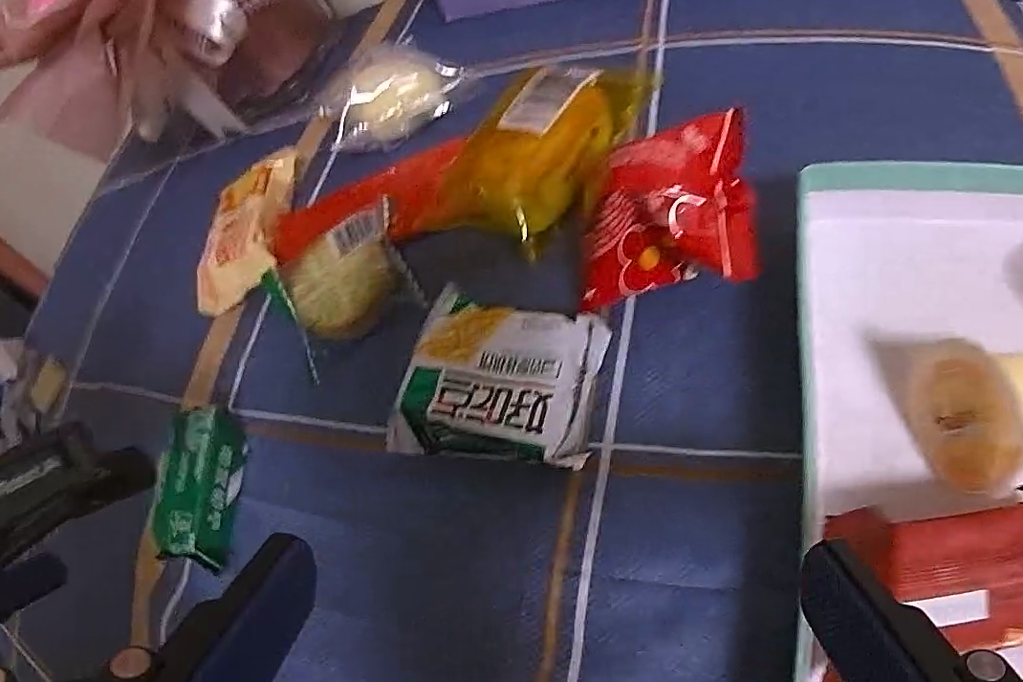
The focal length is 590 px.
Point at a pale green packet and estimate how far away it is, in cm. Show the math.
Position in the image: (496, 381)
Endpoints: (485, 456), (513, 309)
Span in the image = √((513 - 485)² + (456 - 309)²) = 150 px
Actual span ≈ 5.2 cm
Depth = focal length · actual span / span in the image = 590 · 5.2 / 150 = 20.5 cm
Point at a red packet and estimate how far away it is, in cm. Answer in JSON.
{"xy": [677, 209], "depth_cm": 18.3}
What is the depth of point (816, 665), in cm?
14.5
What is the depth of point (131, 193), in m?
0.460
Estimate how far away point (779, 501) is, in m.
0.176
